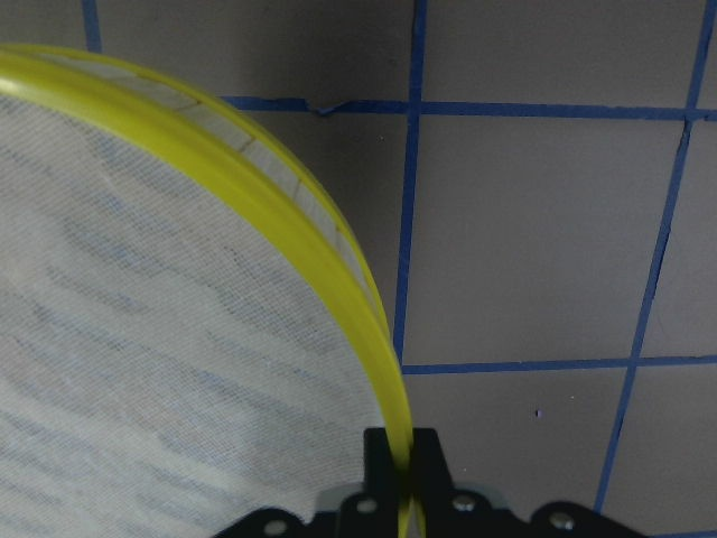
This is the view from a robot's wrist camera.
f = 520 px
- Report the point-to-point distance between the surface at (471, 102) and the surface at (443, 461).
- roughly 13.6 in
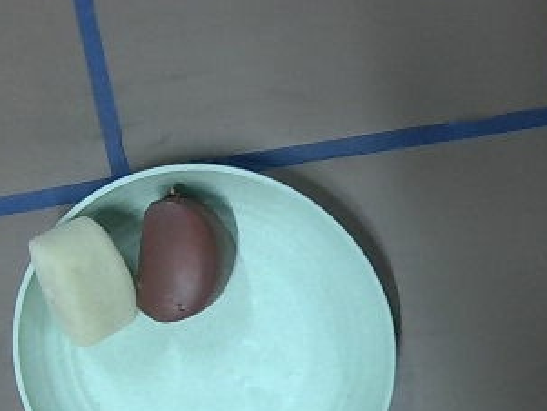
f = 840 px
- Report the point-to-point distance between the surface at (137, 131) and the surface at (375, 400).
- roughly 7.5 in
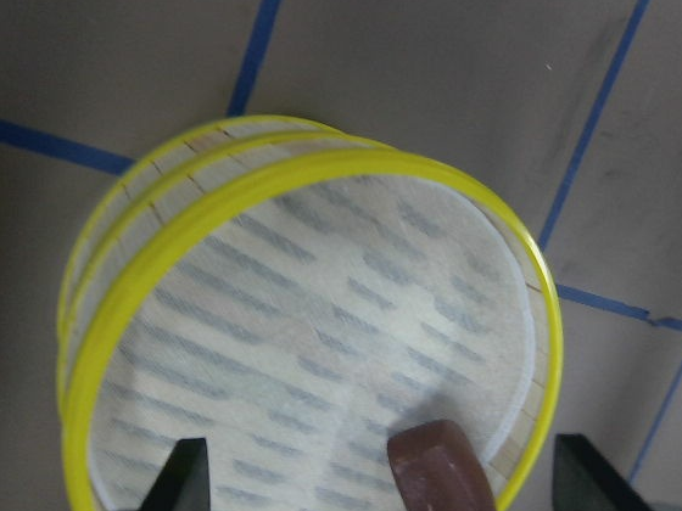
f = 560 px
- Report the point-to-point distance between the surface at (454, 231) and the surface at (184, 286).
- roughly 4.9 in
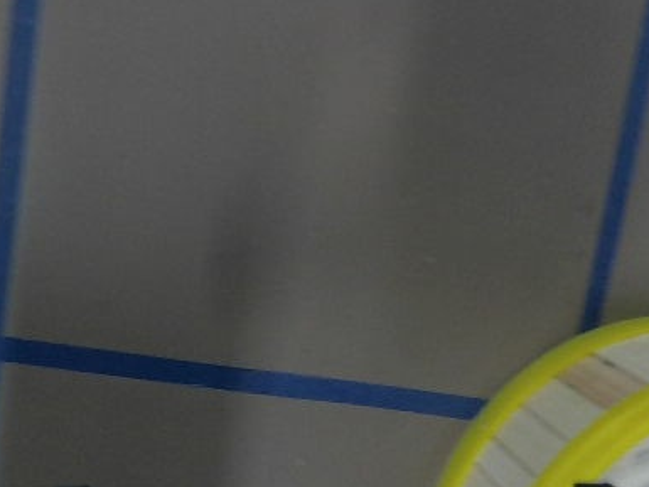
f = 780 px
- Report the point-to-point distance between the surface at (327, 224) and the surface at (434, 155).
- roughly 2.0 in
